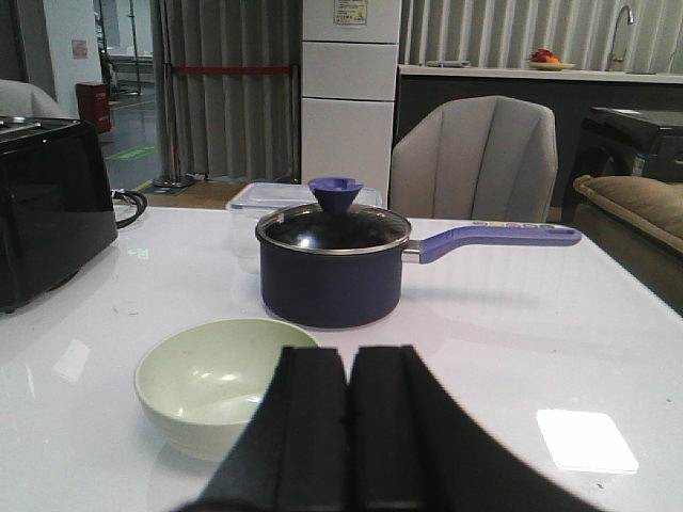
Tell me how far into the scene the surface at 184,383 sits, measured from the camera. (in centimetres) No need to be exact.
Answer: 43
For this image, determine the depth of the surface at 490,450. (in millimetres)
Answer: 80
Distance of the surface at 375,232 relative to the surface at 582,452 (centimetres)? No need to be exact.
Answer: 29
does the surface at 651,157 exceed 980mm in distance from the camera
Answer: Yes.
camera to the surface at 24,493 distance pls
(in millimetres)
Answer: 340
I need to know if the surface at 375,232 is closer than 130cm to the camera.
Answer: Yes.
